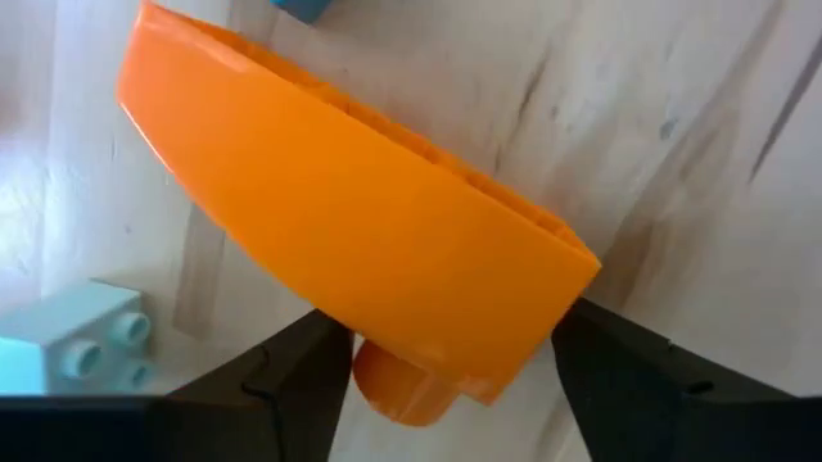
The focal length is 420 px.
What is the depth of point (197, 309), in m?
0.123
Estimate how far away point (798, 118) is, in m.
0.092
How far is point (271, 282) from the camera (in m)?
0.118
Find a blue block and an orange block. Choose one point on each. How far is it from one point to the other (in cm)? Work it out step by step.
Blue block: pixel (72, 338), depth ≈ 10.2 cm
Orange block: pixel (446, 268), depth ≈ 7.0 cm
Offset in the image plane ≈ 9.2 cm
Depth offset = 10.2 - 7.0 = 3.2 cm
Distance = √(offset in the image plane² + depth offset²) = √(9.2² + 3.2²) = 9.7 cm
